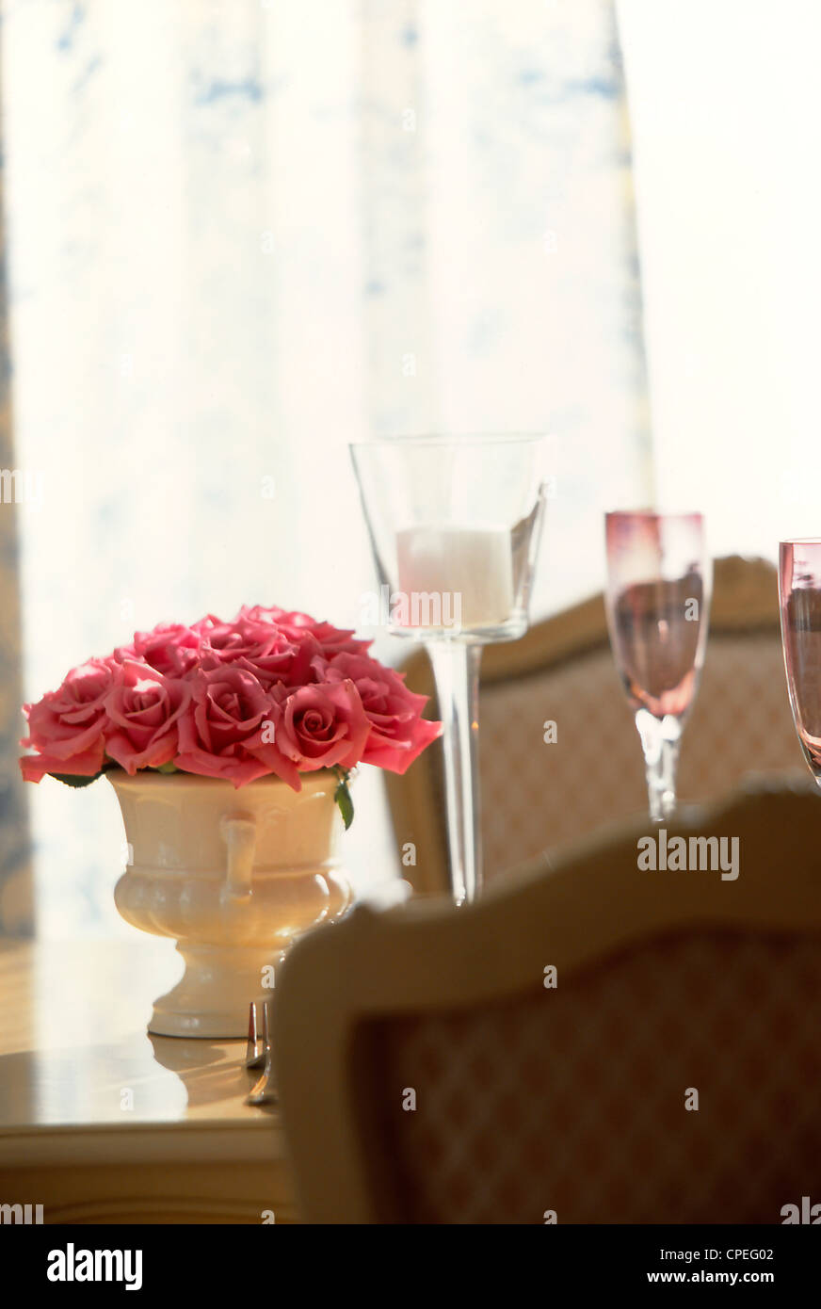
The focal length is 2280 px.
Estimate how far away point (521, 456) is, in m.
1.424
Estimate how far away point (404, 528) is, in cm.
143.0
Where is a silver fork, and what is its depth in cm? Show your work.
Position in the image: (267, 1073)
Endpoints: (262, 1104), (271, 996)
Size in the image = √((271 - 262)² + (1104 - 996)²) = 108 px
Real size ≈ 6.0 cm
Distance from the camera = focal length · real size / size in the image = 2280 · 6.0 / 108 = 126.7 cm
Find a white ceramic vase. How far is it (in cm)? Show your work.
Position in the image: (227, 885)
Endpoints: (201, 1034), (250, 783)
Size in the image = √((250 - 201)² + (1034 - 783)²) = 256 px
Real size ≈ 15.7 cm
Distance from the camera = focal length · real size / size in the image = 2280 · 15.7 / 256 = 139.8 cm
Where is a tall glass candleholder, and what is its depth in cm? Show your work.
Position in the image: (458, 581)
Endpoints: (449, 440), (469, 899)
Size in the image = √((469 - 449)² + (899 - 440)²) = 459 px
Real size ≈ 28.6 cm
Distance from the camera = focal length · real size / size in the image = 2280 · 28.6 / 459 = 142.1 cm
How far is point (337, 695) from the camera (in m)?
1.395
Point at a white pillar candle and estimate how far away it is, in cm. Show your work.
Position in the image: (455, 576)
Endpoints: (397, 571), (512, 580)
Size in the image = √((512 - 397)² + (580 - 571)²) = 115 px
Real size ≈ 7.2 cm
Distance from the camera = focal length · real size / size in the image = 2280 · 7.2 / 115 = 142.7 cm
